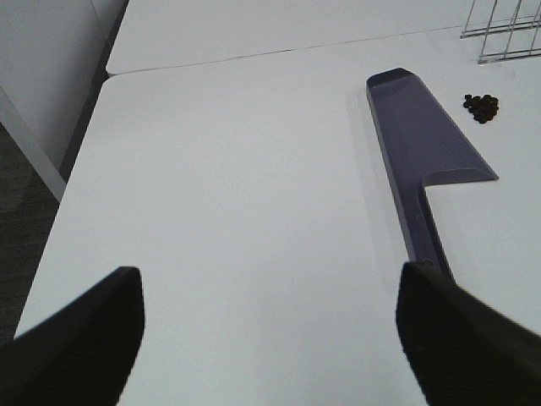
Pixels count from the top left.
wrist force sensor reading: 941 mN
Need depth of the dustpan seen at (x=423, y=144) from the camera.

0.507 metres

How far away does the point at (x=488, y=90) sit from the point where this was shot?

0.562 metres

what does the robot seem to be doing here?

it looks like it's cleaning up a little pile of dark bits with a dustpan.

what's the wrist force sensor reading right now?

941 mN

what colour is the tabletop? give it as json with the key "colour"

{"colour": "white"}

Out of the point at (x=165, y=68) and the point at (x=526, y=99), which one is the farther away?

the point at (x=165, y=68)

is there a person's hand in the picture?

no, no hand in view

